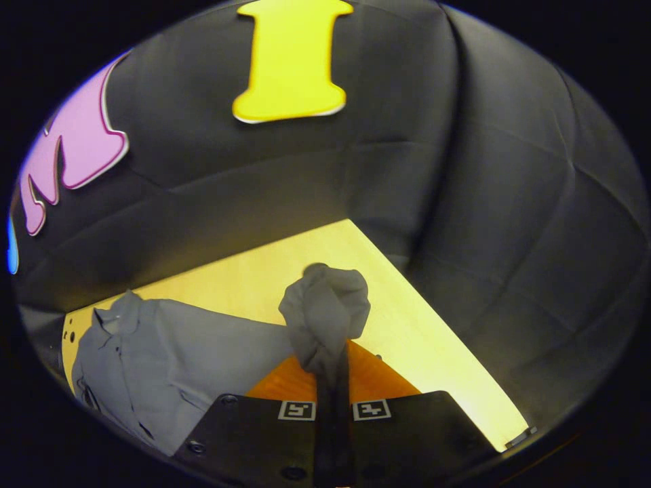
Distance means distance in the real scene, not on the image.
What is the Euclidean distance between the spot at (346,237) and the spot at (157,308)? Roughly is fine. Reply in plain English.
The spot at (346,237) and the spot at (157,308) sit about 460 millimetres from each other.

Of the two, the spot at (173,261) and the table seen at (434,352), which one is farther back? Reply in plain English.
Between the spot at (173,261) and the table seen at (434,352), the greater distance from the camera belongs to the spot at (173,261).

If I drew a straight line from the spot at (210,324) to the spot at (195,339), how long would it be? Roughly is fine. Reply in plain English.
The actual distance between the spot at (210,324) and the spot at (195,339) is close to 47 millimetres.

